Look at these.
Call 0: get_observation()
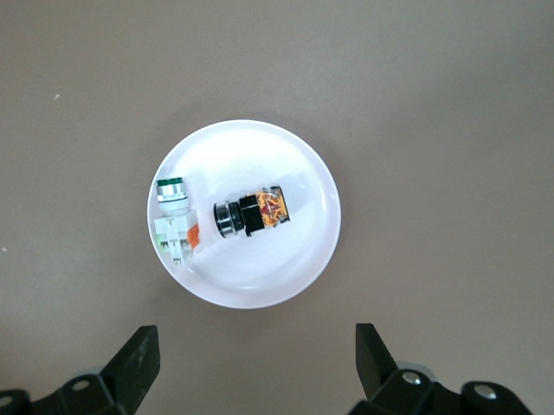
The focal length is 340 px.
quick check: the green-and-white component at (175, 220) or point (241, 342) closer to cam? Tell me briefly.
The green-and-white component at (175, 220).
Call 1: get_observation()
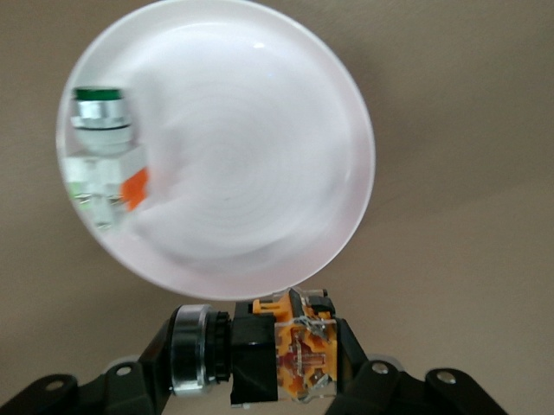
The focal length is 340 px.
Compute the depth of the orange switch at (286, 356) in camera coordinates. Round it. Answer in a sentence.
I'd say 5 inches.
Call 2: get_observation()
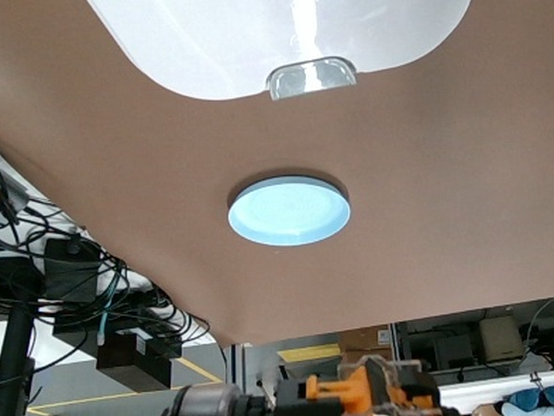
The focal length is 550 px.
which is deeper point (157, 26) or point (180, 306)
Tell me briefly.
Farther: point (180, 306)
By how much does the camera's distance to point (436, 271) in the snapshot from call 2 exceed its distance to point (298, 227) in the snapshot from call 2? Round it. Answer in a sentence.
My estimate is 8 inches.
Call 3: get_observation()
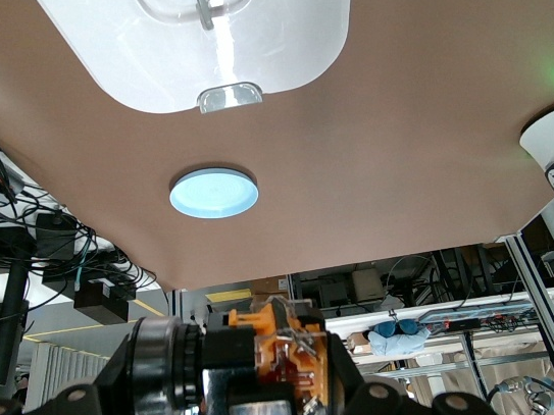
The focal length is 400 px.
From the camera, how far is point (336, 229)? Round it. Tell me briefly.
Estimated at 43 inches.
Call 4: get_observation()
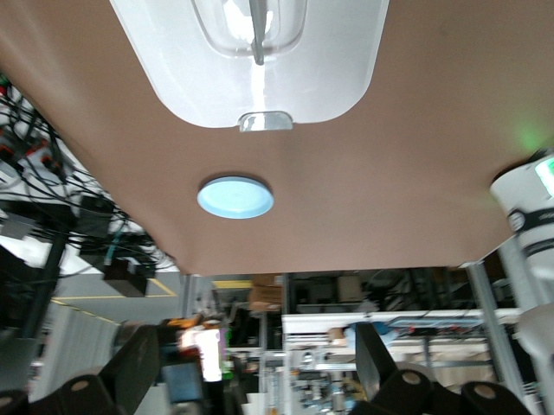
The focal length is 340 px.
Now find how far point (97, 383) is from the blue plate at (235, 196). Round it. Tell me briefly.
~29 inches
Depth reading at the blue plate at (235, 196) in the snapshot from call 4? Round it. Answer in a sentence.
I'd estimate 33 inches.
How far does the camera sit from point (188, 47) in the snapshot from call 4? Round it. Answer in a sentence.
It's roughly 13 inches from the lens.
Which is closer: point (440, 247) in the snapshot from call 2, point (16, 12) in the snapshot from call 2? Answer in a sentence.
Point (16, 12) in the snapshot from call 2 is nearer the lens.
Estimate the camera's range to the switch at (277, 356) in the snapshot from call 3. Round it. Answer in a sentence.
That's 5 inches.
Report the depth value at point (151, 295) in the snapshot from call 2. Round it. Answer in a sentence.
I'd say 45 inches.
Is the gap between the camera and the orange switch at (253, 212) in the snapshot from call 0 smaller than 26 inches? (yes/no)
yes
